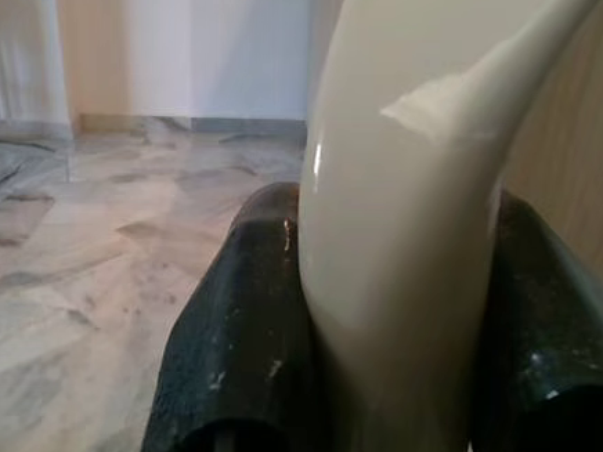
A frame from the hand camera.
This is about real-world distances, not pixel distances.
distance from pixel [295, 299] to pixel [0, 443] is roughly 117 cm
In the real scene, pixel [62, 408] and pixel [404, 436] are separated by 120 cm, point to point.
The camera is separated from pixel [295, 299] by 7 cm.
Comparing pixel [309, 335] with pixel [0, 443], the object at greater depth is pixel [0, 443].
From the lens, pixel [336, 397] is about 7 cm away.
